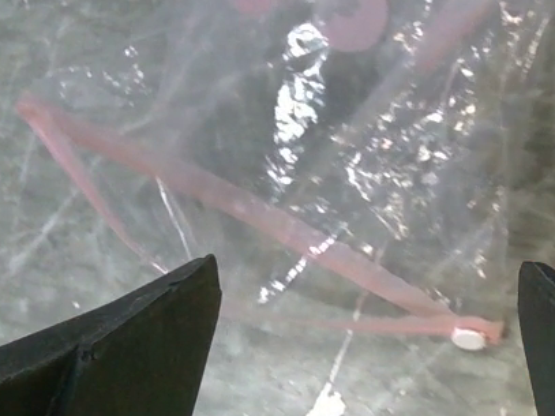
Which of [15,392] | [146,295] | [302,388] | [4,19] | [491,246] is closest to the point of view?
[15,392]

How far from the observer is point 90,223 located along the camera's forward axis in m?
0.355

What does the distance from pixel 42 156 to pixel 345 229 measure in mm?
185

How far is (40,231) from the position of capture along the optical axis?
36.7cm

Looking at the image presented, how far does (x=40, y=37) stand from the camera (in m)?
0.375

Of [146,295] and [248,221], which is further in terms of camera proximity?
[248,221]

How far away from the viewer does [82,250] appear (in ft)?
1.169

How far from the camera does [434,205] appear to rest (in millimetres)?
286

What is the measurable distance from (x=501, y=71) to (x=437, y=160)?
2.13 inches

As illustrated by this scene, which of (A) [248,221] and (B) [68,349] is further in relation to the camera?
(A) [248,221]

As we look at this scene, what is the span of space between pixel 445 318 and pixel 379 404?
2.13 inches

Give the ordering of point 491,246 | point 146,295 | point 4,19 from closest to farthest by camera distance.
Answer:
point 146,295
point 491,246
point 4,19

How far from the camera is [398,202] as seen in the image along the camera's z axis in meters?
0.292

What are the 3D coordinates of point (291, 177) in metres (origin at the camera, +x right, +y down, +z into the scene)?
(0.008, -0.016, 0.313)

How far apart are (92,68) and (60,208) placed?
8.1 centimetres

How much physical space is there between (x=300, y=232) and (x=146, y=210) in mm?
89

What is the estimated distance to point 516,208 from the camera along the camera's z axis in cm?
27.1

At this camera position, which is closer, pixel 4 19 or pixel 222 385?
pixel 222 385

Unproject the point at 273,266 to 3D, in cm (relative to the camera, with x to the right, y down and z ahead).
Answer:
(-0.1, 3.0, 31.5)

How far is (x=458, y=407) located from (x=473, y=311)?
4.7cm

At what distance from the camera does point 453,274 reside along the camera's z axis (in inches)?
11.03

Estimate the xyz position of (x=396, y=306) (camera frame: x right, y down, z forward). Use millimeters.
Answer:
(59, 49, 290)

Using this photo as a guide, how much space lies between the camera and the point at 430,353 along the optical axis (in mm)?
283
